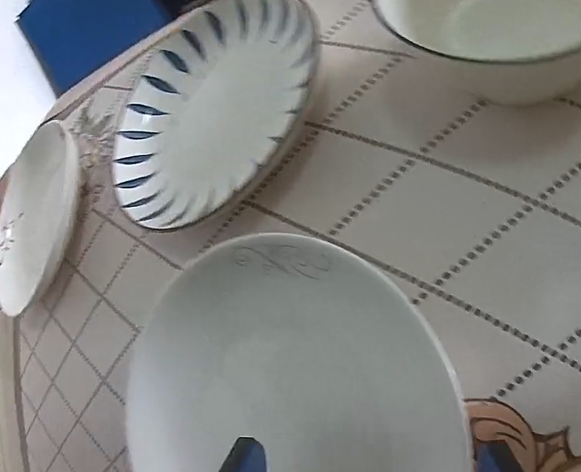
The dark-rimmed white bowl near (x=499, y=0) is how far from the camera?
approx. 9.2 in
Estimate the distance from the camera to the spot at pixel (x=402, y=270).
approx. 8.9 in
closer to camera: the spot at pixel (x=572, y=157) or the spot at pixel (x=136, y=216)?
the spot at pixel (x=572, y=157)
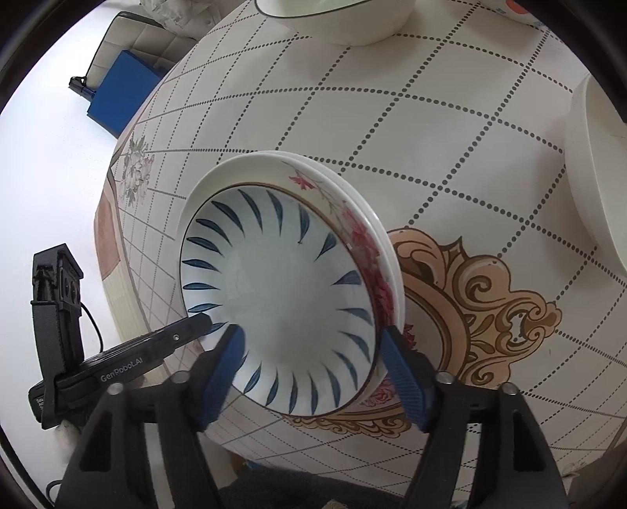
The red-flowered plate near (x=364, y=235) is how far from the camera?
approx. 4.4 in
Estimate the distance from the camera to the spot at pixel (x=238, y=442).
approx. 13.5 in
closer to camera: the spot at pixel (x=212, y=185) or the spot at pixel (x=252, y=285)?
the spot at pixel (x=212, y=185)
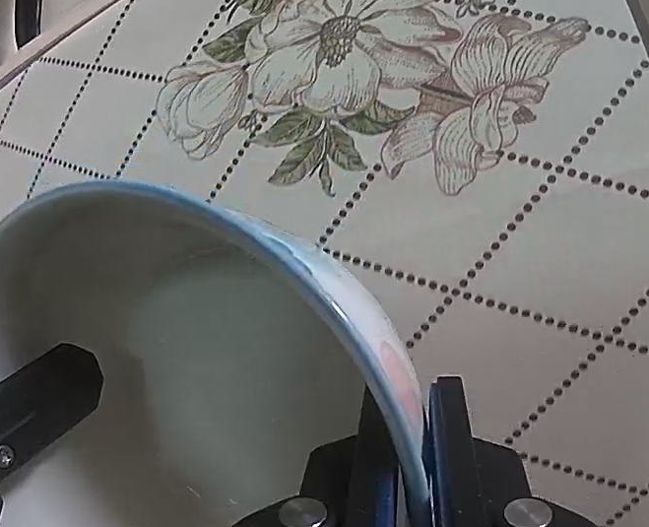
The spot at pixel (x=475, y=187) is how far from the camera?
approx. 8.9 in
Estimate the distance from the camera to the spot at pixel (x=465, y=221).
approx. 9.0 in
